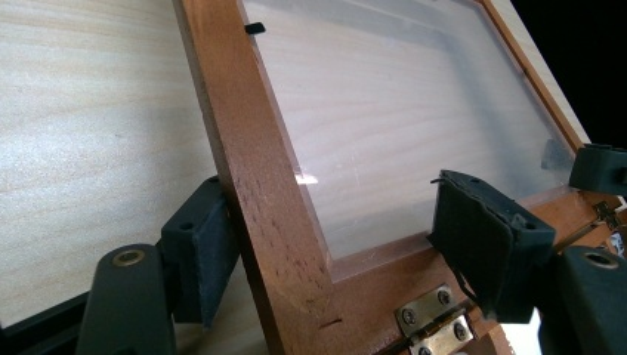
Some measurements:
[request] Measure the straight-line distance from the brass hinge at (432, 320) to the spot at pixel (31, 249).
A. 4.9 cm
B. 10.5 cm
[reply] B.
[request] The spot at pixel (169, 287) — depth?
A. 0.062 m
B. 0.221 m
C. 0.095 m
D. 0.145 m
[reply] A.
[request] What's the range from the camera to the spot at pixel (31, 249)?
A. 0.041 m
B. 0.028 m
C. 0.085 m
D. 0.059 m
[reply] C.
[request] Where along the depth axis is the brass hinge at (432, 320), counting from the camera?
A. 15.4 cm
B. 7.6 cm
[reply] B.
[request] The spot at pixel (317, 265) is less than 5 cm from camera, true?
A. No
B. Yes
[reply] A.
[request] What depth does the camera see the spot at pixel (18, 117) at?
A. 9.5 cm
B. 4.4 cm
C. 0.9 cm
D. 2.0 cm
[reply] A.
